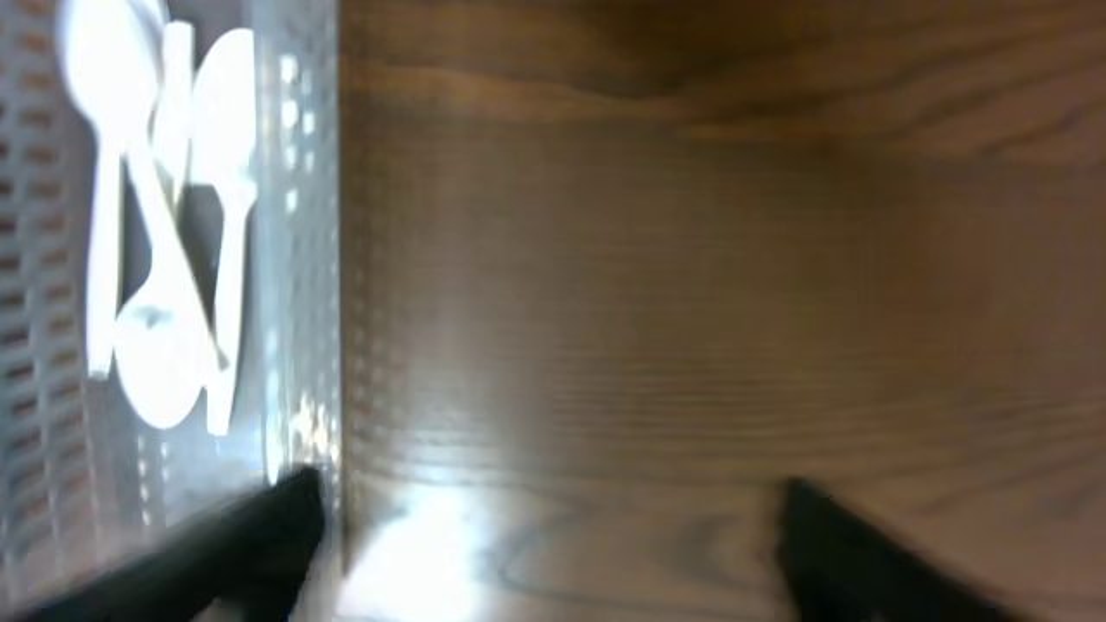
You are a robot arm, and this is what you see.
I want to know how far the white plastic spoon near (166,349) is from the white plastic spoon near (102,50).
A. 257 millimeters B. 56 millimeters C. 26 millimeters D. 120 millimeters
D. 120 millimeters
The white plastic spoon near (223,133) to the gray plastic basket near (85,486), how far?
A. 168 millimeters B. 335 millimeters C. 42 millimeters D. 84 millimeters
A. 168 millimeters
